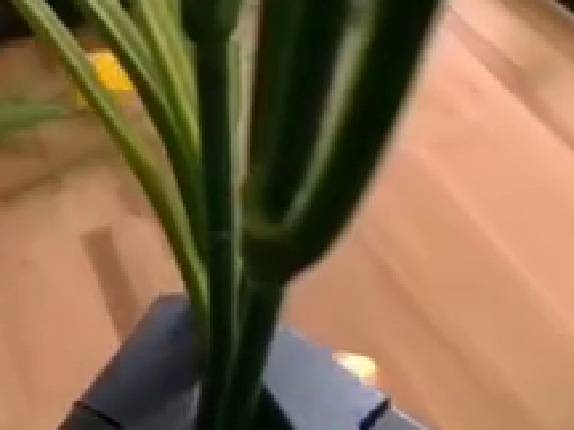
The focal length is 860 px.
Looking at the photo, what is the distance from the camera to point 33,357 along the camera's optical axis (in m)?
0.46

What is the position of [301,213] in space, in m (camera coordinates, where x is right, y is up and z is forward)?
(0.001, 0.000, 0.077)

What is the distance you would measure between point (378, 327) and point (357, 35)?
0.42 meters

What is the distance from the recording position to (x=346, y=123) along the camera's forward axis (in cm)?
7.2

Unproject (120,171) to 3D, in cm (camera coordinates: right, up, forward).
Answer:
(-11.1, 2.9, 56.4)

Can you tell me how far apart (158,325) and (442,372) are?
39.1 centimetres

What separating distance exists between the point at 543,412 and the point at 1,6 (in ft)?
1.59

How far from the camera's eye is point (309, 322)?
0.48 m

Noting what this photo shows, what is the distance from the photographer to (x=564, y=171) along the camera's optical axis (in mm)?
572

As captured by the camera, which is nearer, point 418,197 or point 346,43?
point 346,43

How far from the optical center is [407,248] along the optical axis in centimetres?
52.3

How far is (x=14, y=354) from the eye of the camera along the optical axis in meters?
0.46

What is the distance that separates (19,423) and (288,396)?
391mm

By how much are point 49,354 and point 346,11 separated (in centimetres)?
42.9

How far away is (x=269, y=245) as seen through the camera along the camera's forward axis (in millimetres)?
80

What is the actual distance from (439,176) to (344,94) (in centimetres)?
50.4

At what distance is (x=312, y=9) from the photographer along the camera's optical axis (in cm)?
6.8

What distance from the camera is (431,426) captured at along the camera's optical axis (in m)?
0.45

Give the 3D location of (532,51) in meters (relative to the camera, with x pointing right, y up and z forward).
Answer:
(0.173, 0.118, 0.657)
